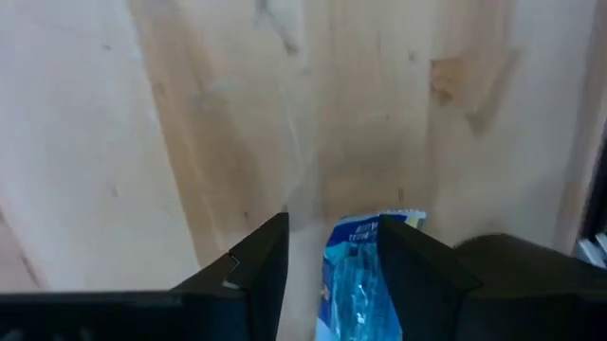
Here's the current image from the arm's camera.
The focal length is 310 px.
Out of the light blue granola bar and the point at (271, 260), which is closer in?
point at (271, 260)

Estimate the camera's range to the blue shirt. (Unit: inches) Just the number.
not in the image

